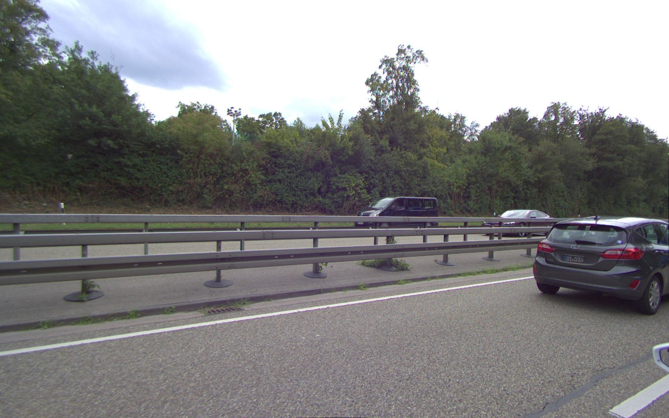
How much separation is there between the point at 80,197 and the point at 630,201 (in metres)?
80.7

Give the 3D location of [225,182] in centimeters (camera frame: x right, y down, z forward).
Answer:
(-749, -189, 2295)

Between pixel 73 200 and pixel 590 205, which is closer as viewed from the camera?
pixel 73 200

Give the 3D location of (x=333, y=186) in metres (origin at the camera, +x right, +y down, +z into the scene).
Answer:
(-0.30, -1.93, 27.28)

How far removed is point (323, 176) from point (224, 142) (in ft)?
26.4

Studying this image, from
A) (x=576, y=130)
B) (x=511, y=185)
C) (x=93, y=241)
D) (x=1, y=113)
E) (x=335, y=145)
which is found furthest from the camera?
(x=576, y=130)

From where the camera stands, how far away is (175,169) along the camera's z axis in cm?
2162

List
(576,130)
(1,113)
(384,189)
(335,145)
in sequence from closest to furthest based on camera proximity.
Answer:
(1,113) < (335,145) < (384,189) < (576,130)

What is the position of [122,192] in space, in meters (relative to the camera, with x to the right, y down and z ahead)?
(-13.15, -1.09, 20.97)

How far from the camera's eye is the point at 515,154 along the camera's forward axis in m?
36.1

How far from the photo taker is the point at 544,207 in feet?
143

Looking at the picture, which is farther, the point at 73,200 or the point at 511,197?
the point at 511,197

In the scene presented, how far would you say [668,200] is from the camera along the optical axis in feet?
244

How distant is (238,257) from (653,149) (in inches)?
2719

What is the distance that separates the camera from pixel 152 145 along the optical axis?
69.1 feet

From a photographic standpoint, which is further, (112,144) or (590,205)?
(590,205)

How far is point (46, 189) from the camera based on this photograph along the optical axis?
62.2ft

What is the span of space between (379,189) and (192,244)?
22.2 metres

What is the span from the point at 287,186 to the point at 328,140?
5.12 m

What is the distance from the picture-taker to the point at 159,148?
21.3 meters

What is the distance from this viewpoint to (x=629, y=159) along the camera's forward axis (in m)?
49.4

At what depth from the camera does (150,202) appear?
2118 cm

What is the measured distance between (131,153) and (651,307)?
2330cm
